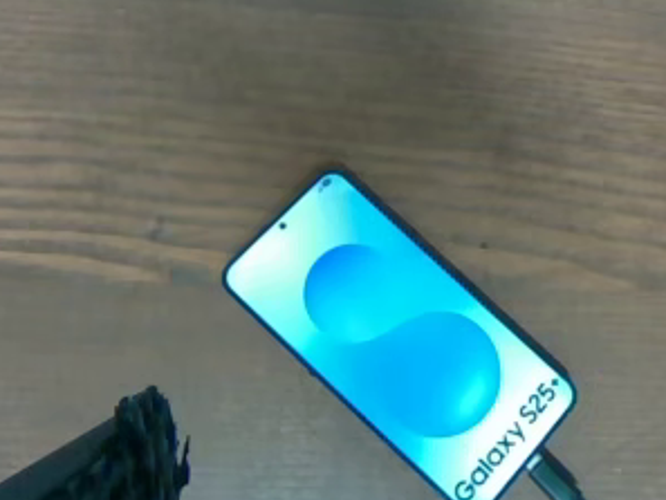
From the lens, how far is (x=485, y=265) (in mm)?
344

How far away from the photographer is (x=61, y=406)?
33.9 centimetres

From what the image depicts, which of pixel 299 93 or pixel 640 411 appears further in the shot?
pixel 299 93

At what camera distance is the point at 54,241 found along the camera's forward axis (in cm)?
35.5

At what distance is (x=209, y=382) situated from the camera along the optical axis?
1.108 ft

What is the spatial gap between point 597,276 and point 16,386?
26.3 cm

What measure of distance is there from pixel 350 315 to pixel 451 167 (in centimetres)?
8.8

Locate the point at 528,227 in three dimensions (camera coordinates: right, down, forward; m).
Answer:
(0.095, -0.011, 0.347)

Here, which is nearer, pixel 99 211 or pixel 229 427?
pixel 229 427

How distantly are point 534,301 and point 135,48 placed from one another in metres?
0.23

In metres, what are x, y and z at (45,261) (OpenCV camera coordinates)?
(-0.125, 0.004, 0.353)

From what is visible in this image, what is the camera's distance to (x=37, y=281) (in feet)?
1.15

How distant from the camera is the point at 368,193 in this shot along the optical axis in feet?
1.16

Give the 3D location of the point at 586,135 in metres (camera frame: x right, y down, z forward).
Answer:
(0.130, -0.058, 0.356)

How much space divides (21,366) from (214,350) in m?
0.08

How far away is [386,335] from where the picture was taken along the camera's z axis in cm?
33.0

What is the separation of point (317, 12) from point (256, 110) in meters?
0.06

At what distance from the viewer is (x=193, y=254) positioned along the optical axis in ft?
1.15

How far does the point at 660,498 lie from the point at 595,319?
85 millimetres

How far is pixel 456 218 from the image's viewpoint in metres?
0.35

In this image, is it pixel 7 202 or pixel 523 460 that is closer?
pixel 523 460
